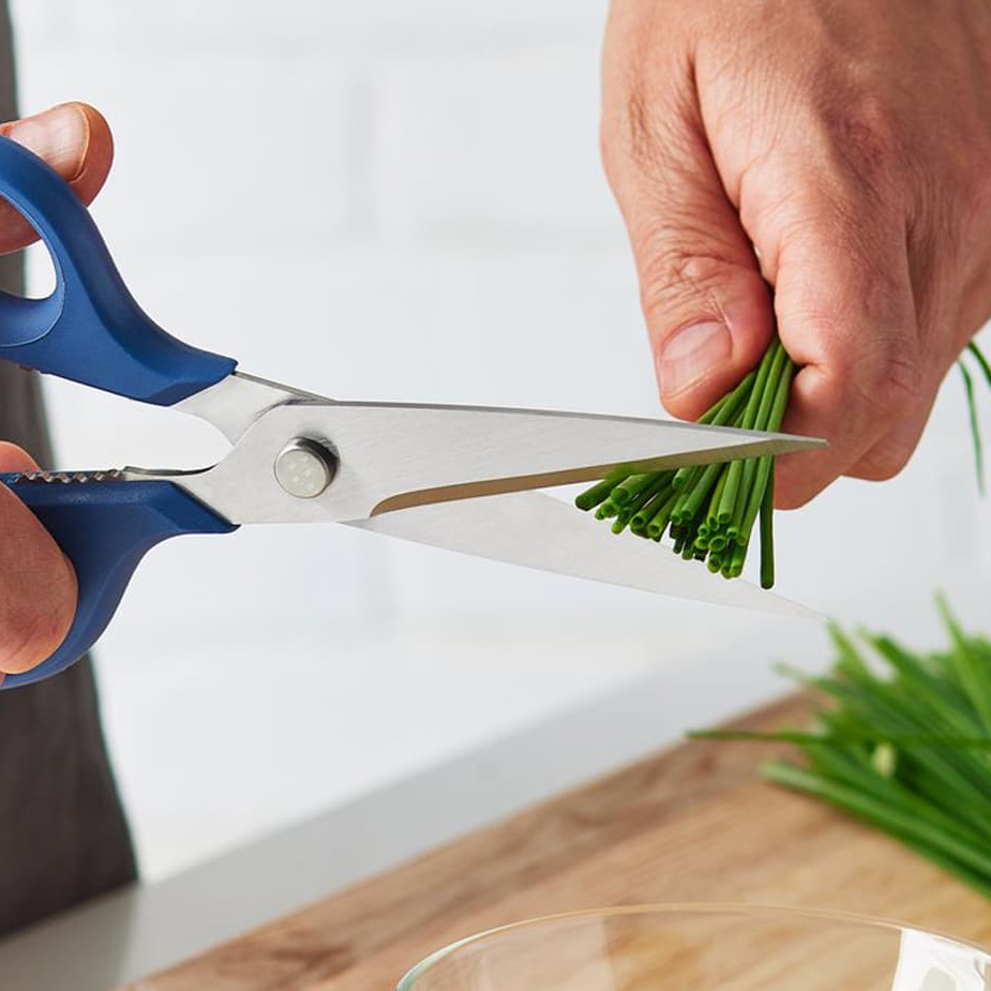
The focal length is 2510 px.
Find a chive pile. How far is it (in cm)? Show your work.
Location: (707, 489)
Edges: (660, 540), (794, 366)
Span in pixels = √((794 − 660)² + (540 − 366)²) = 220 px
Real span ≈ 3.9 cm
Distance = focal length × real span ÷ span in pixels = 2510 × 3.9 ÷ 220 = 44.5 cm
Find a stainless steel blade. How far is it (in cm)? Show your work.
Location: (439, 453)
Edges: (129, 471), (821, 441)
Span in pixels = √((821 − 129)² + (471 − 441)²) = 693 px
Real span ≈ 12.5 cm
Distance = focal length × real span ÷ span in pixels = 2510 × 12.5 ÷ 693 = 45.3 cm
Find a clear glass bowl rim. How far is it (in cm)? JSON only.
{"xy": [718, 911], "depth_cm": 46.3}
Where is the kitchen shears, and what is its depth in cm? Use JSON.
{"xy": [261, 419], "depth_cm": 46.4}
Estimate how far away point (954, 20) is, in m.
0.531
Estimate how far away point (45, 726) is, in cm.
62.7
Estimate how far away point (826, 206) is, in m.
0.488
